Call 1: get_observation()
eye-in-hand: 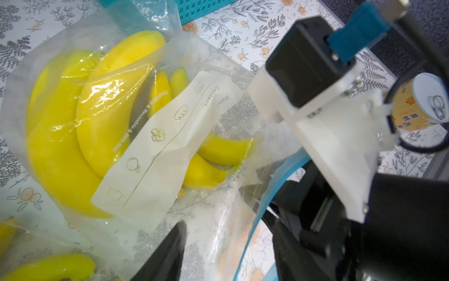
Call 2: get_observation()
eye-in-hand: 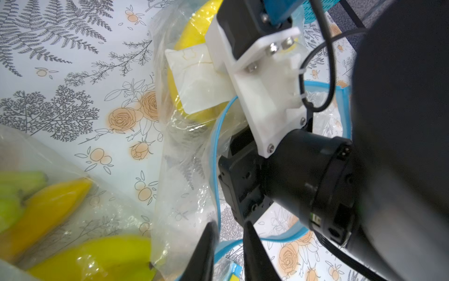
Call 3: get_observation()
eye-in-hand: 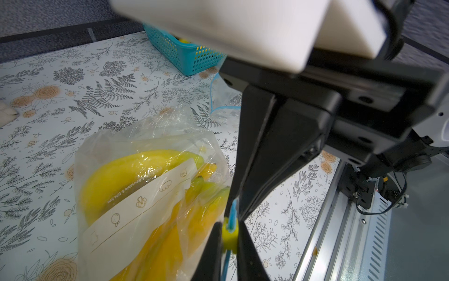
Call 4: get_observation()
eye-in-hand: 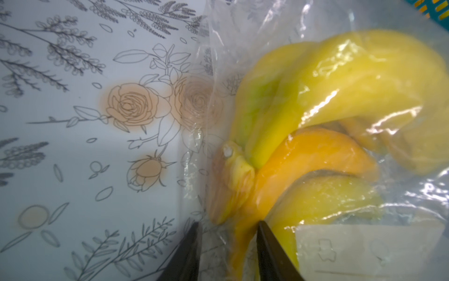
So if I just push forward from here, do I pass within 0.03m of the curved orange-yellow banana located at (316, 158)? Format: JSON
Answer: {"value": false}
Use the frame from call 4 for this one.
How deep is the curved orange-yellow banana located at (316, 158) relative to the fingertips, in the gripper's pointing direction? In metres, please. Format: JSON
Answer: {"value_m": 0.01}
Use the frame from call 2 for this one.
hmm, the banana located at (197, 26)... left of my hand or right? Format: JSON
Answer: {"value": "left"}
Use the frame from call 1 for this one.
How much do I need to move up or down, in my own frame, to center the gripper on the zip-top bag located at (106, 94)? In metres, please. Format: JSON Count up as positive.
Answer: {"up_m": 0.06}
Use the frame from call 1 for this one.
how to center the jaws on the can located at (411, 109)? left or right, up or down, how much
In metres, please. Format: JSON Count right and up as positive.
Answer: {"right_m": 0.27, "up_m": 0.02}
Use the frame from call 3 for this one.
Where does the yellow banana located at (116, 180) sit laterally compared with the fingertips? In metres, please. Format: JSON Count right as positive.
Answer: {"right_m": -0.13}
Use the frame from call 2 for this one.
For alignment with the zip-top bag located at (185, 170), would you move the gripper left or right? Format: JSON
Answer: {"value": "left"}
